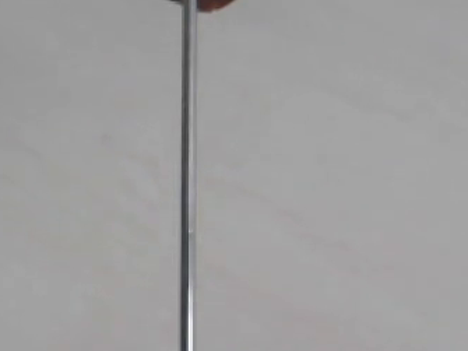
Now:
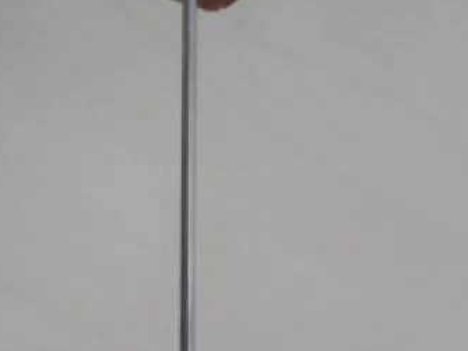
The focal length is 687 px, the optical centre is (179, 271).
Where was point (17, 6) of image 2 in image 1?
out of view
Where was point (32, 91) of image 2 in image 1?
out of view
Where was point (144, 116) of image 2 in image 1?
[22, 225]
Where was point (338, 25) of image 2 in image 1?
[192, 133]
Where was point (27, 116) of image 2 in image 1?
out of view
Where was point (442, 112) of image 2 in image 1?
[291, 203]
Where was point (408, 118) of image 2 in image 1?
[262, 210]
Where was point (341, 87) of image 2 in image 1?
[201, 187]
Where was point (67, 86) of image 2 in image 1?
out of view
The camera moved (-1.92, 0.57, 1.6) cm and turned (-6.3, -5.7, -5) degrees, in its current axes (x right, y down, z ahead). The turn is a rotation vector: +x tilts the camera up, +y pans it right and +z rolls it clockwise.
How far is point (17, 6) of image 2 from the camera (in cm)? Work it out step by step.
Same point in image 1: out of view, so can't triangulate
Depth ≈ 26.8 cm
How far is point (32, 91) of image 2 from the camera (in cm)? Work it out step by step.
Same point in image 1: out of view, so can't triangulate
Depth ≈ 27.0 cm
